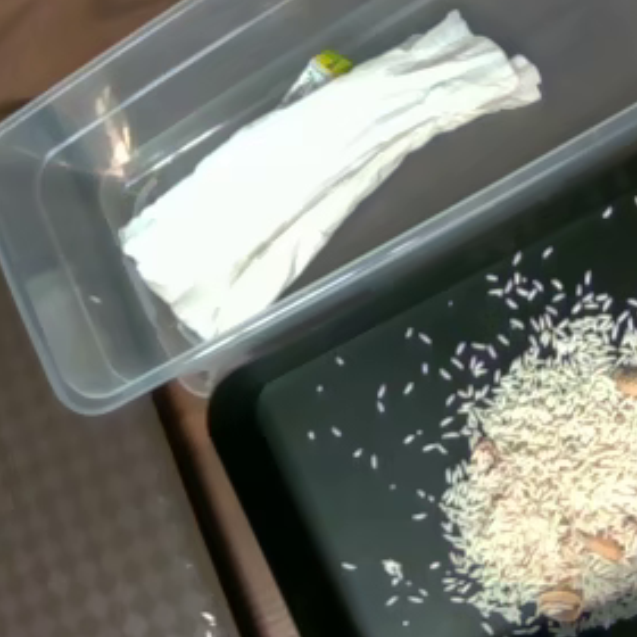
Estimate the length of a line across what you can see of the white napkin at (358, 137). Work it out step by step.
True size: about 19.5 cm
Edges: (156, 292), (487, 39)
Size in pixels = sqrt((487 - 156)^2 + (292 - 39)^2) = 417 px
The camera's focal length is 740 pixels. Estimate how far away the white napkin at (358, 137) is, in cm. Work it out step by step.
Depth = focal length * true size / size in pixels = 740 * 19.5 / 417 = 34.6 cm
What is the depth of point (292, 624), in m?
0.362
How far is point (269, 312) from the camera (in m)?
0.287
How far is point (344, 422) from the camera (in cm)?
36.7
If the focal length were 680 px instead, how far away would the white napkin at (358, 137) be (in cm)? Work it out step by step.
Depth = focal length * true size / size in pixels = 680 * 19.5 / 417 = 31.8 cm
